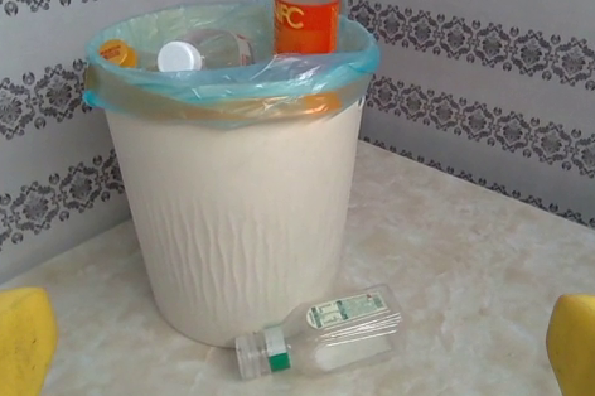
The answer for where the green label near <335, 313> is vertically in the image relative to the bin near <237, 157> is down.
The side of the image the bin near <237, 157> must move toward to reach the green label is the right.
